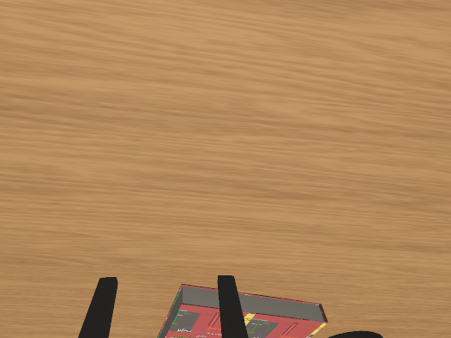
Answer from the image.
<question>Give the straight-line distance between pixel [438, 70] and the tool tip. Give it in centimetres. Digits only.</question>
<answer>17.9</answer>
